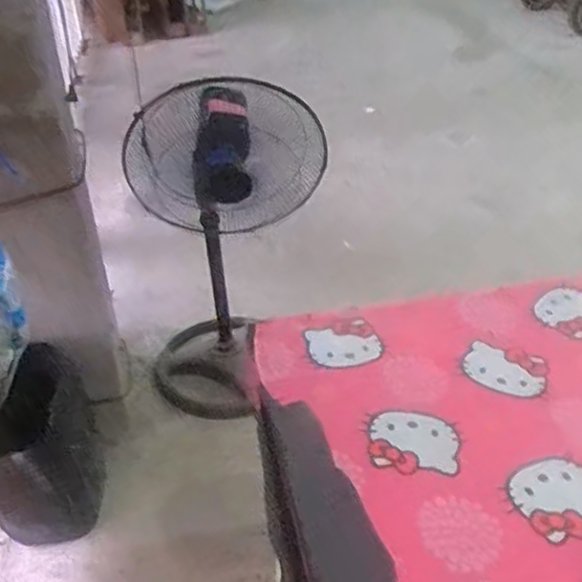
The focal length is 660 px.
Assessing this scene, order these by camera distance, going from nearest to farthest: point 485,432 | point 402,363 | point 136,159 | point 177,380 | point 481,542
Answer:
point 481,542 < point 485,432 < point 402,363 < point 136,159 < point 177,380

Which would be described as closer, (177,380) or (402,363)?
(402,363)

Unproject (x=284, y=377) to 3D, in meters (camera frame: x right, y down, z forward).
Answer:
(-0.007, 0.087, 0.666)

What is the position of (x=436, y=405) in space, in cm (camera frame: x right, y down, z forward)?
(14.0, 11.1, 63.6)

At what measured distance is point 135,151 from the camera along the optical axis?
1444 millimetres

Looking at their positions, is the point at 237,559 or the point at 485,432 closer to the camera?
the point at 485,432

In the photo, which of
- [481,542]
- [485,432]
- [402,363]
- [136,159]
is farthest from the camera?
[136,159]

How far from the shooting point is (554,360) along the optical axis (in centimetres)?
69.5

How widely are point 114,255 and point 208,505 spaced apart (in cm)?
130.3

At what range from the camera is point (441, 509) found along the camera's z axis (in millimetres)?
544

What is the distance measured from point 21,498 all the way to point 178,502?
1.269 ft

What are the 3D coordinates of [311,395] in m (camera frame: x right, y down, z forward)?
(0.020, 0.103, 0.648)

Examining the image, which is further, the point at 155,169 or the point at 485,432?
the point at 155,169

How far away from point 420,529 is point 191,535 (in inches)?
45.32

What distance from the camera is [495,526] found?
53.3 centimetres

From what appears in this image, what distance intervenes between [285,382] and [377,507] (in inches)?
6.52

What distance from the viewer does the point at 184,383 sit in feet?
6.61

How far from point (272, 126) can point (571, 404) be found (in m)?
1.01

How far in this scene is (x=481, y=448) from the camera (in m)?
0.59

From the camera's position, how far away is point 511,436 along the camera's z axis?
1.991 ft

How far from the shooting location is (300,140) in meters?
1.52

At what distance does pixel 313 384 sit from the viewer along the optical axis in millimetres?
662

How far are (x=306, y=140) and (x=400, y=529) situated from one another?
1136 millimetres
